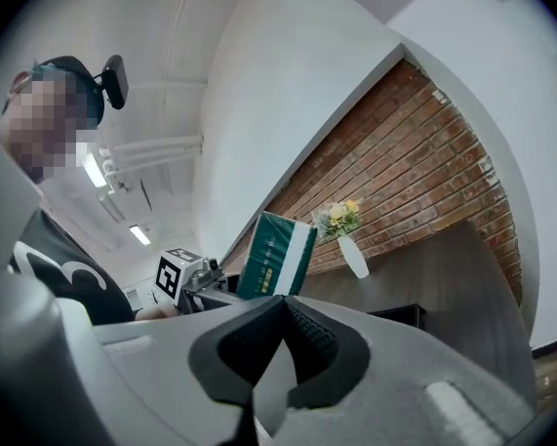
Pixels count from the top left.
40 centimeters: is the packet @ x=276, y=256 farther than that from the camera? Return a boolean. False
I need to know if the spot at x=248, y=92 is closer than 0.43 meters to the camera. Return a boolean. False
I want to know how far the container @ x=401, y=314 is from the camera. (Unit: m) 0.186 meters.
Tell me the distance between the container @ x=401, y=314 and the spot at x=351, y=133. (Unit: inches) About 28.8 inches apart.
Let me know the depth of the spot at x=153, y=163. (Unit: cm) Approximately 154.4 centimeters.
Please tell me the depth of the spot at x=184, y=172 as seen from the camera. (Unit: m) I'd say 2.310 meters.
